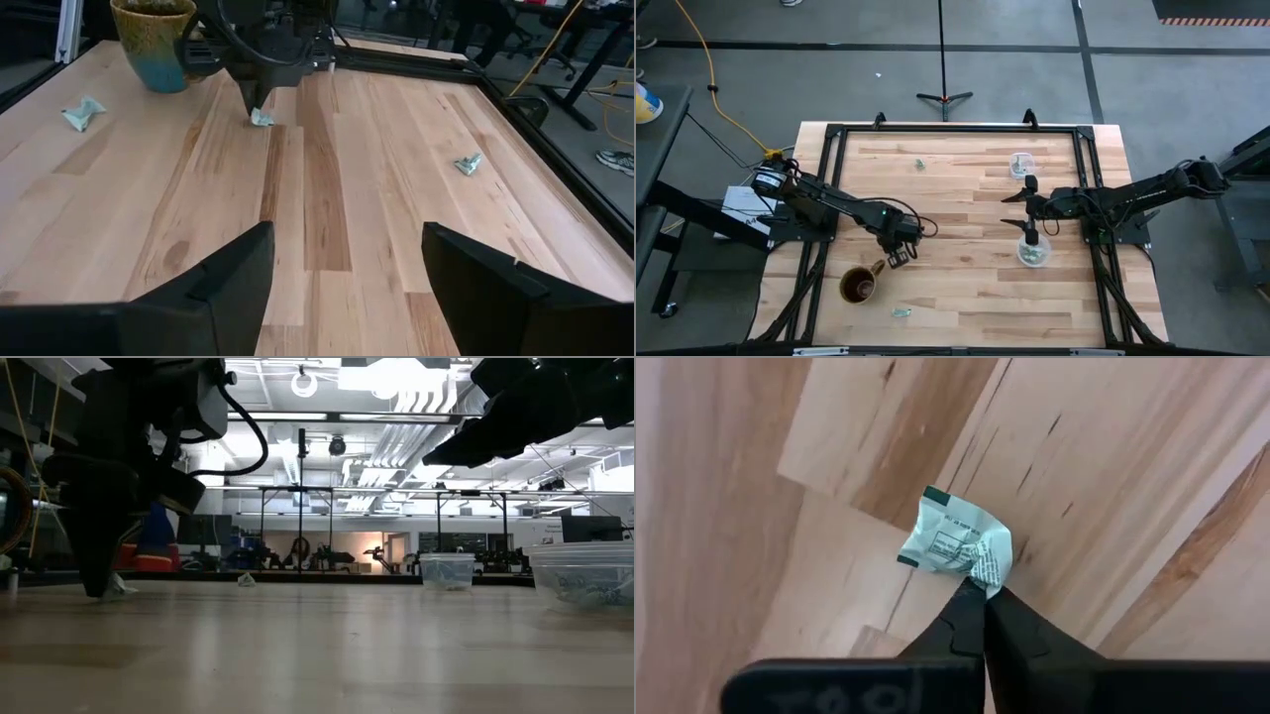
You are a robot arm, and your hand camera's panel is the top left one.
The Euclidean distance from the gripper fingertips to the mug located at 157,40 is 40.5 centimeters.
